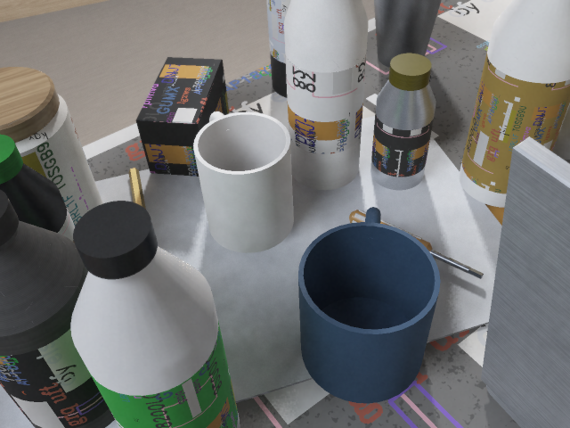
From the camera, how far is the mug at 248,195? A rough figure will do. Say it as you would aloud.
forty-two centimetres
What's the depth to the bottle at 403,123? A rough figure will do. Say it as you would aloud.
forty-five centimetres
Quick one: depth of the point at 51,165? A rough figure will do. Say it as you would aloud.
forty centimetres
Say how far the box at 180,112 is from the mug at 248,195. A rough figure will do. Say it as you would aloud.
twelve centimetres
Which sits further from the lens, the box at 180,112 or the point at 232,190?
the box at 180,112
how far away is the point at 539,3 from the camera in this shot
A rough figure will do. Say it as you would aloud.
thirty-eight centimetres
